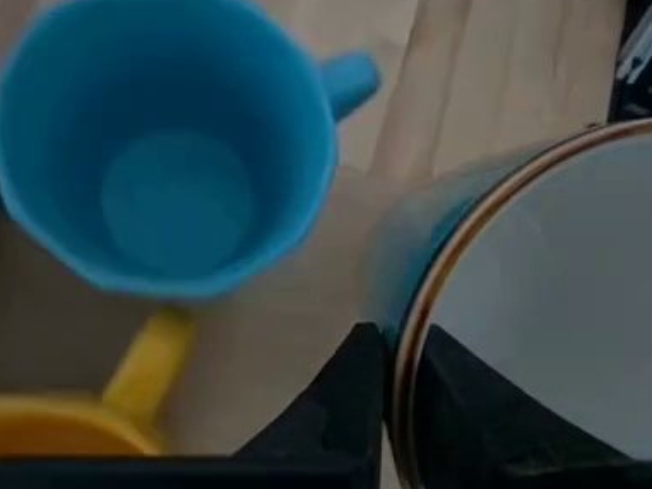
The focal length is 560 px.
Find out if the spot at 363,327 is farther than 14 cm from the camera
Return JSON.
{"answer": false}
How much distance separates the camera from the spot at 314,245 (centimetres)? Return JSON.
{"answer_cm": 26.8}
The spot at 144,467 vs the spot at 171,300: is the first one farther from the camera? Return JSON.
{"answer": false}
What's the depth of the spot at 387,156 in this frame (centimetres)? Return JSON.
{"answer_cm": 44.5}
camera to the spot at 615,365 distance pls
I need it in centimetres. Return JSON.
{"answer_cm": 12.9}
